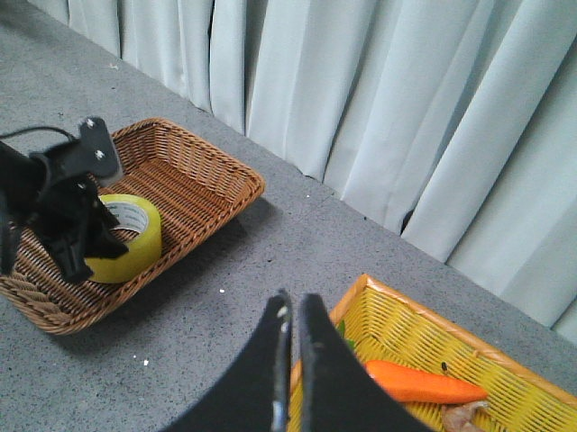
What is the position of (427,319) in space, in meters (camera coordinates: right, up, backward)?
(0.156, -0.130, -0.510)

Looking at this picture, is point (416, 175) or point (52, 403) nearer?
point (52, 403)

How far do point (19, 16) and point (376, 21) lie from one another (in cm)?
88.8

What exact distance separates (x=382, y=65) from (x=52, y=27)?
81.9cm

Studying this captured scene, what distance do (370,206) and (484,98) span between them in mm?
246

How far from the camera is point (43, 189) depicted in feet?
1.22

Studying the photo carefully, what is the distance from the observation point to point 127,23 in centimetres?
91.9

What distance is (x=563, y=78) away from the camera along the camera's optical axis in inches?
19.36

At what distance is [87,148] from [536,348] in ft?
1.92

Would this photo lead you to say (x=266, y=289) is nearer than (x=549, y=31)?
No

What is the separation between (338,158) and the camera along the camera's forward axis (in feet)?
2.38

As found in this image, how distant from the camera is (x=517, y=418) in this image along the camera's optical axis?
1.568ft

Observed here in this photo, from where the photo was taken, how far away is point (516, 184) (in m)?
0.57

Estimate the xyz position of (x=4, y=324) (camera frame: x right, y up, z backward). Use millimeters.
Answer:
(-316, -129, -488)

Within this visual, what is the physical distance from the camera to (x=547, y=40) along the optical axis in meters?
0.45

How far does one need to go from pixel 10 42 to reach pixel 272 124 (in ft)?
2.03

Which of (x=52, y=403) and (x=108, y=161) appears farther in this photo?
(x=52, y=403)

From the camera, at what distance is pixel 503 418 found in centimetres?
48.3

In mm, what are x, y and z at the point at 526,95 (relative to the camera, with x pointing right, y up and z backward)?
(258, 122, -491)

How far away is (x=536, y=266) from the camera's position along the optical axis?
0.58 meters

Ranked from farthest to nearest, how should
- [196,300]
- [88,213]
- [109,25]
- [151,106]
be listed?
[109,25]
[151,106]
[196,300]
[88,213]

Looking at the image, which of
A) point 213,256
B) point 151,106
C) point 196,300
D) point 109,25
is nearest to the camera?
point 196,300

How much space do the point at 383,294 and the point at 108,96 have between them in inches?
25.41
